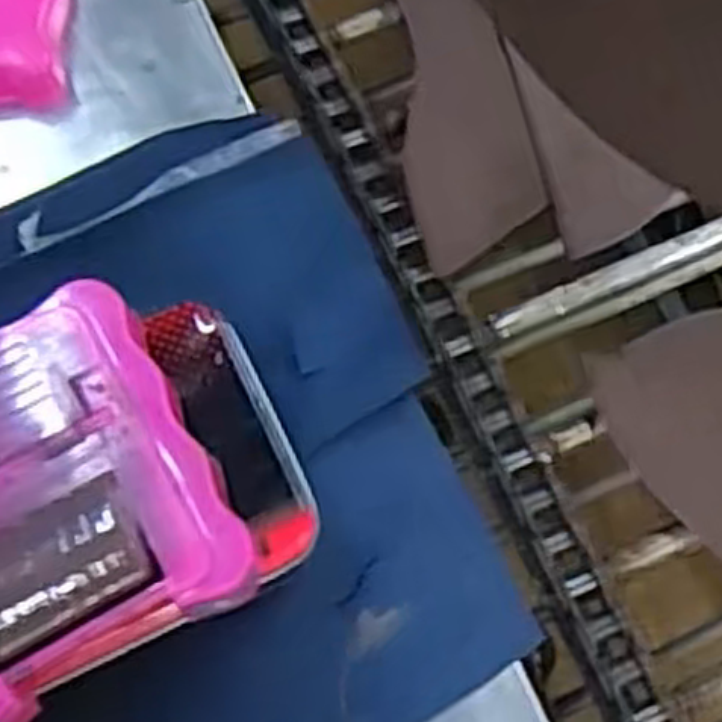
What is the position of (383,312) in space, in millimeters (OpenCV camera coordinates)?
(9, -21, 488)

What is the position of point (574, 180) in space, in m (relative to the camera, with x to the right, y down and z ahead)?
(0.098, -0.083, 0.531)

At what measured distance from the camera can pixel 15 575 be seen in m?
0.34

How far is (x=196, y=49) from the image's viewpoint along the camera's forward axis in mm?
544

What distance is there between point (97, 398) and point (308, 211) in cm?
17.2

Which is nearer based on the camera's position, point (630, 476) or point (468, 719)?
point (468, 719)

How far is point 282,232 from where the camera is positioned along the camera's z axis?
49.4cm

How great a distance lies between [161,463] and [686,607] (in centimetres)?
25.0

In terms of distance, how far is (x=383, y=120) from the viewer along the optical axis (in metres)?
0.55

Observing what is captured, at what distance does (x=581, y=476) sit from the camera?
50.8 centimetres

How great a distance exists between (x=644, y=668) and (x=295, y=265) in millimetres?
219

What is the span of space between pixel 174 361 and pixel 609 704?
232 mm

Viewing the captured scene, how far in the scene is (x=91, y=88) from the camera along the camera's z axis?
0.54m

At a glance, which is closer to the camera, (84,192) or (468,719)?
(468,719)

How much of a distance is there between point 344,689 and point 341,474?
3.23 inches

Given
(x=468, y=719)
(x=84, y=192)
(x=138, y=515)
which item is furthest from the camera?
(x=84, y=192)

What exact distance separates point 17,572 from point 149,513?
41mm

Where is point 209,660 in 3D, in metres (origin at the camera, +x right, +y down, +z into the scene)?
(-0.058, 0.115, 0.457)

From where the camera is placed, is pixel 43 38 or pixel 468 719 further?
pixel 43 38

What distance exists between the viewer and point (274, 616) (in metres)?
0.46

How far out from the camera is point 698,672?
0.49m

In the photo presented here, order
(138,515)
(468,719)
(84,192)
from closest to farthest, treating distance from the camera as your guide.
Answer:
(138,515) → (468,719) → (84,192)

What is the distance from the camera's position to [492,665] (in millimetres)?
464
